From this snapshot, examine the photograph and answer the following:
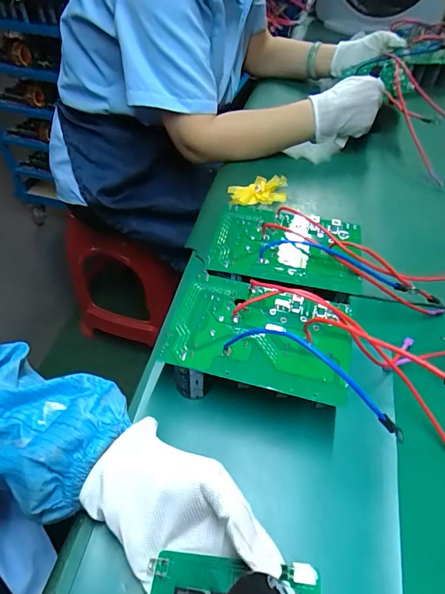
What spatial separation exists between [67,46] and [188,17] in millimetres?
260

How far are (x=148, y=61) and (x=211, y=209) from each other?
24.4 centimetres

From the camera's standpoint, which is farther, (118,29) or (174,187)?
(174,187)

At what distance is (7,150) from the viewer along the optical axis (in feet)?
5.043

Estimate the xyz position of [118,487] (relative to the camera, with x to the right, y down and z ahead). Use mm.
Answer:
(-71, 130, 267)

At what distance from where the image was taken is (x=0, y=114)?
1.402m

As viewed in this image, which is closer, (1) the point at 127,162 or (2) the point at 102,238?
(1) the point at 127,162

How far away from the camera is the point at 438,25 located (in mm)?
970

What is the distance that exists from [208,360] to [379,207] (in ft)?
1.361

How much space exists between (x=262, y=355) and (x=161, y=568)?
166mm

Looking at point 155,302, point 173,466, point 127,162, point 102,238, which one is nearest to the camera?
point 173,466

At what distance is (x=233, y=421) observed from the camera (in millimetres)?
351

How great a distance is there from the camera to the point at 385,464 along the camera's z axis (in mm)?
323

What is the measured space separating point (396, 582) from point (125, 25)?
718mm

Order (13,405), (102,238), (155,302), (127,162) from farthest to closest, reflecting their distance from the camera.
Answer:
(155,302) > (102,238) > (127,162) > (13,405)

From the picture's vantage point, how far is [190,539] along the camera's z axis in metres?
0.263

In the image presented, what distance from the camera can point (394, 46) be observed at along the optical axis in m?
0.782

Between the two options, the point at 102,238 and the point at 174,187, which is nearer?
the point at 174,187

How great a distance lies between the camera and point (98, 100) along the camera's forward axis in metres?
0.696

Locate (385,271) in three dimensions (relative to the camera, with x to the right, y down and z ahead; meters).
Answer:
(0.168, -0.027, 0.405)

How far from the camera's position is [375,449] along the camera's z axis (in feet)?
1.079

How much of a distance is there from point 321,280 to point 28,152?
58.94 inches

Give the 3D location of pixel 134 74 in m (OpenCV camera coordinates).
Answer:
(-0.133, -0.335, 0.593)
